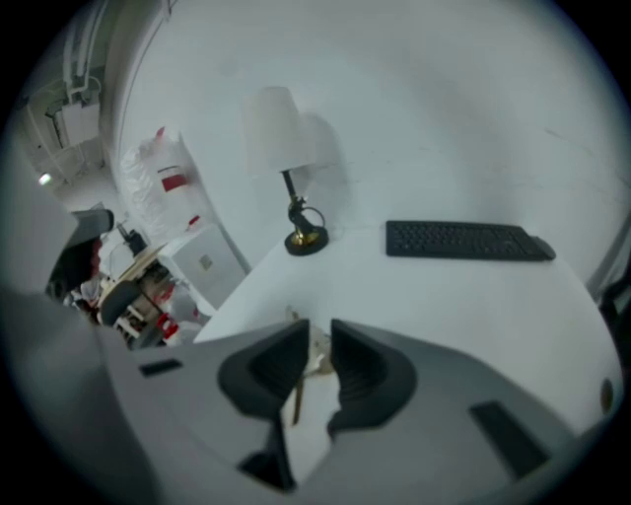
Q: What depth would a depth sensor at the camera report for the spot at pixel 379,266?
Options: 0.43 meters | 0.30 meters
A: 0.30 meters
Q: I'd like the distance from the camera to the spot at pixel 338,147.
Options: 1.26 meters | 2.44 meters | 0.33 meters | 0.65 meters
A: 0.33 meters
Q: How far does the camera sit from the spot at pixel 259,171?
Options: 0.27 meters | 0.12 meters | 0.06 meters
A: 0.27 meters
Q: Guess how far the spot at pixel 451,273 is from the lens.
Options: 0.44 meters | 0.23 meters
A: 0.23 meters
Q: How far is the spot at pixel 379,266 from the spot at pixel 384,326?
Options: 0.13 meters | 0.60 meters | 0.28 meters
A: 0.13 meters
